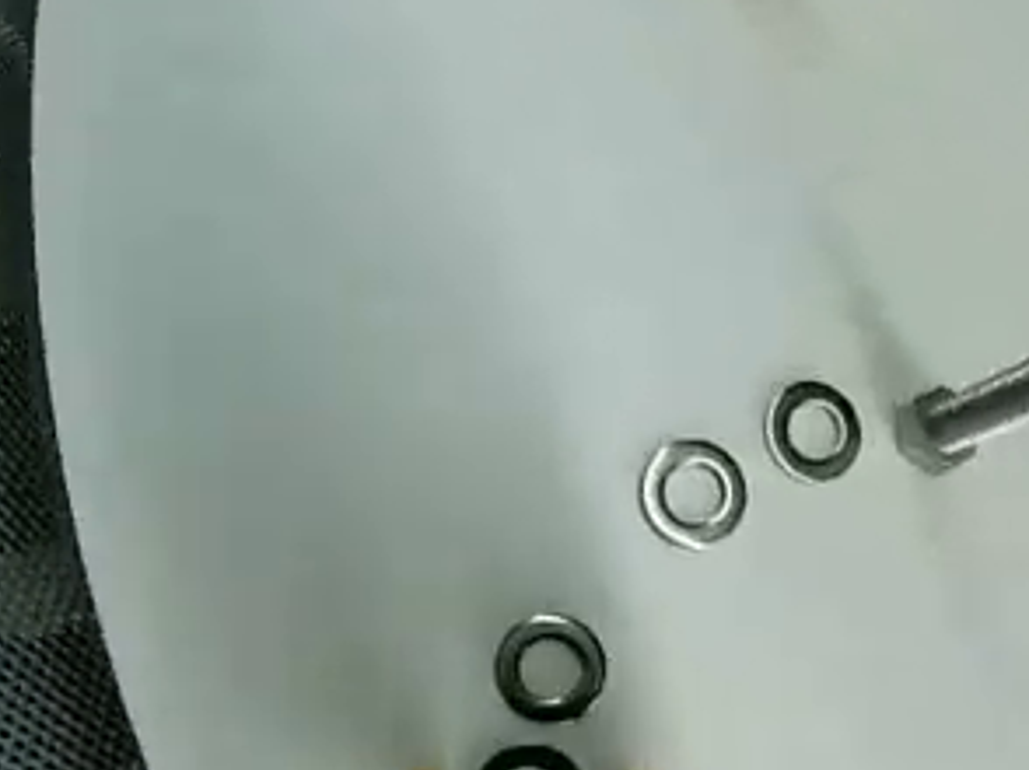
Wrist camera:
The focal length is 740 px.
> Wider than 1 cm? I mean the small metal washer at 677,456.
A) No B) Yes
B
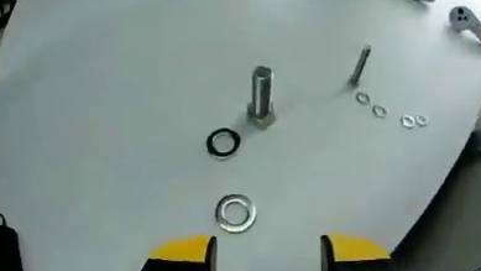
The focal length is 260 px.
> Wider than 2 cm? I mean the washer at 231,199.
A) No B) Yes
B
